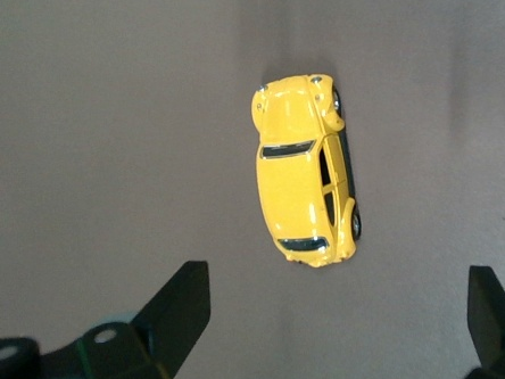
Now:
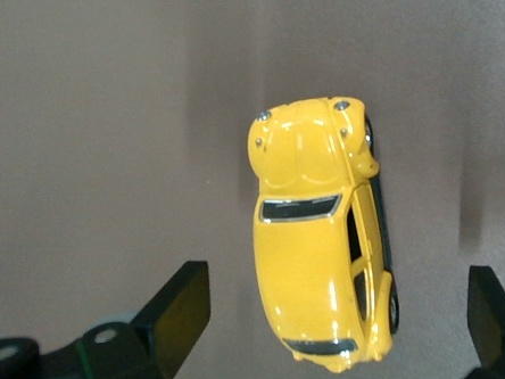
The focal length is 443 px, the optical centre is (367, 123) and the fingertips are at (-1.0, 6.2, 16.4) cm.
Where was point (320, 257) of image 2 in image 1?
[302, 182]
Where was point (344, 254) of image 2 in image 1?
[317, 178]
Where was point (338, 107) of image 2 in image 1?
[313, 81]
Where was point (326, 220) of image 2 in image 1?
[305, 156]
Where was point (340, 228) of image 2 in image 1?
[314, 161]
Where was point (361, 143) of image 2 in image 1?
[329, 106]
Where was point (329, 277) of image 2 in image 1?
[309, 195]
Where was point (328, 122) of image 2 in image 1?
[306, 91]
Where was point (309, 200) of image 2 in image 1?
[294, 144]
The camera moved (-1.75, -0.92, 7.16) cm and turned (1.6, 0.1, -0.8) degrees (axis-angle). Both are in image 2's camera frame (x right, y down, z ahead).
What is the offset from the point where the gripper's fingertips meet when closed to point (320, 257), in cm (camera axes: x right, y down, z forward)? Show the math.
Match in image 1: (302, 182)
Lens distortion: small
Corrected for the turn = (302, 182) rotated by (-1.6, -0.1, 0.8) degrees = (300, 194)
Shift in y = 194 - 257 = -63 px
Pixels from centre = 194 - 123 = 71 px
Depth = (focal length * move down - pixels from centre * move ahead) / shift = (443 * (-0.92) - 71 * 7.16) / (-63) = (-407.56 - 508.36) / (-63) = -915.92 / (-63) = 14.5 cm
Right of the camera = (x - centre x) * depth / focal length = (320 - 367) * 14.5 / 443 = -1.5 cm
Down from the camera = (y - centre y) * depth / focal length = (257 - 123) * 14.5 / 443 = 4.4 cm
From the fingertips = (right, down, depth) - fingertips = (-1.5, 4.4, 14.5) - (-1.0, 6.2, 16.4) = (-0.5, -1.8, -1.9) cm
If I closed now, would that point be between the fingertips? no
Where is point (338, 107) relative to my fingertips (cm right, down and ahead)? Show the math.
Match in image 1: (313, 81)
Lens distortion: small
Corrected for the turn = (313, 81) rotated by (-1.6, -0.1, 0.8) degrees = (313, 93)
Shift in x = 313 - 338 = -25 px
Pixels from centre = 313 - 367 = -54 px
Depth = (focal length * move right - pixels from centre * move ahead) / shift = (443 * (-1.75) - (-54) * 7.16) / (-25) = (-775.25 - (-386.64)) / (-25) = -388.61 / (-25) = 15.5 cm
Right of the camera = (x - centre x) * depth / focal length = (338 - 367) * 15.5 / 443 = -1.0 cm
Down from the camera = (y - centre y) * depth / focal length = (107 - 123) * 15.5 / 443 = -0.6 cm
From the fingertips = (right, down, depth) - fingertips = (-1.0, -0.6, 15.5) - (-1.0, 6.2, 16.4) = (0.0, -6.8, -0.9) cm
If I closed now, would that point be between the fingertips? no
